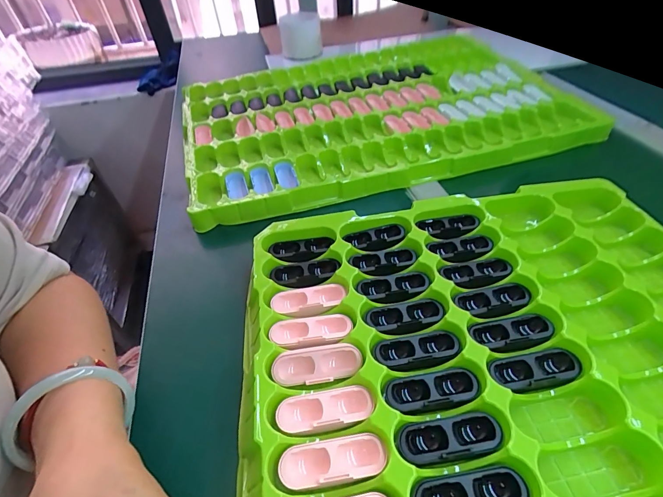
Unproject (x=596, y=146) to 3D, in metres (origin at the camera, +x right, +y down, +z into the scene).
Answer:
(0.387, -0.150, 0.504)

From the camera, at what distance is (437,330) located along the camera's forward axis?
273 millimetres

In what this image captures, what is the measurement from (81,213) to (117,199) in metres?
0.12

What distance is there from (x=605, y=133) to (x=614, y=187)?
0.578 feet

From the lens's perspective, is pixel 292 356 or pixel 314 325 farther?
pixel 314 325

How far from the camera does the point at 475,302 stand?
0.29m

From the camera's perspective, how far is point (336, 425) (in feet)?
0.74

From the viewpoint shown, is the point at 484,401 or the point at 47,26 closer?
the point at 484,401

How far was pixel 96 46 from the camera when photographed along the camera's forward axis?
4.555 feet

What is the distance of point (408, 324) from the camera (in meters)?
0.28

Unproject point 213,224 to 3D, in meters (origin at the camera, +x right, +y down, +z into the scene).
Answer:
(-0.131, -0.027, 0.386)

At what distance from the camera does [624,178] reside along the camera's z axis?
0.58 meters

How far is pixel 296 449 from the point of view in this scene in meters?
0.22

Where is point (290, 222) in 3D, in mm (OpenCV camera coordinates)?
(-42, -27, 353)

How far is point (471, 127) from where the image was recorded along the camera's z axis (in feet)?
1.65

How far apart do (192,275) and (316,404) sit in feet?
0.82

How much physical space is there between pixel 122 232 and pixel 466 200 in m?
1.19

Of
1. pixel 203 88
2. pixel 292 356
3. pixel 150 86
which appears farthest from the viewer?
pixel 150 86

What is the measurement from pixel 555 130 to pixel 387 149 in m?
0.23

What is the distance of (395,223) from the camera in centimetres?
35.6

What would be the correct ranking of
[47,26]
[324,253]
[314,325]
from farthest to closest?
[47,26], [324,253], [314,325]

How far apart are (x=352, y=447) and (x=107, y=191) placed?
1.19 m
